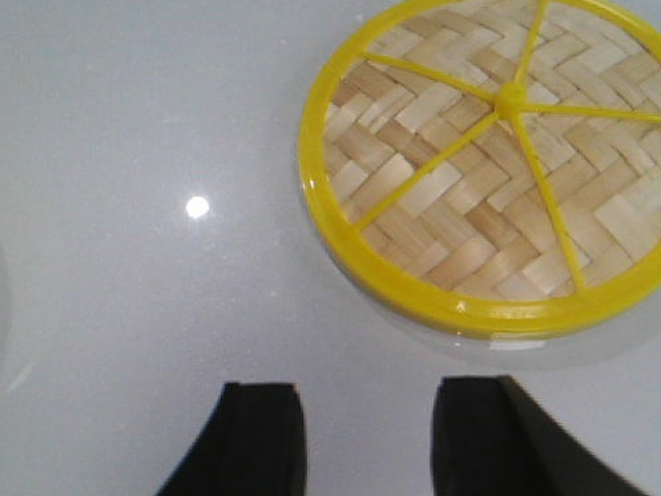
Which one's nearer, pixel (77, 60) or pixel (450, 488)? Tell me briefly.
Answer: pixel (450, 488)
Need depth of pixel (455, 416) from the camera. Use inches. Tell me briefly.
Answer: The camera is 4.0 inches from pixel (455, 416).
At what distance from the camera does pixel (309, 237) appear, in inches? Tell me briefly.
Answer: Maybe 14.0 inches.
